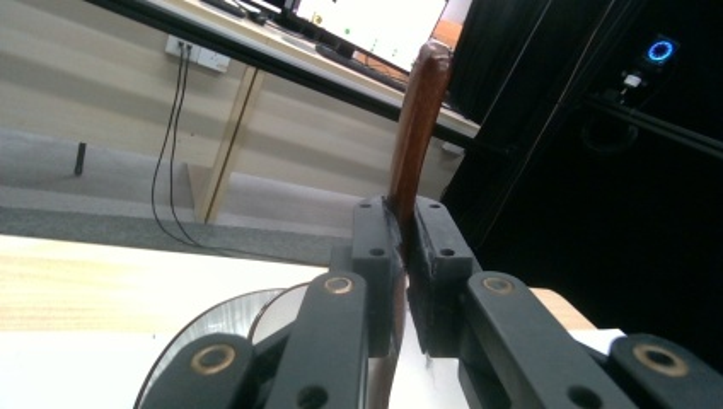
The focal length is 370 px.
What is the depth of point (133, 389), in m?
0.182
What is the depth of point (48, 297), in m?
0.225
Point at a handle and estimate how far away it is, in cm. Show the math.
Location: (416, 128)
Edges: (392, 210), (439, 42)
Apparent size = √((439 − 392)² + (210 − 42)²) = 174 px
Real size ≈ 4.1 cm
Depth = focal length × real size / apparent size = 370 × 4.1 / 174 = 8.7 cm
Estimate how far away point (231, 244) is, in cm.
139.4
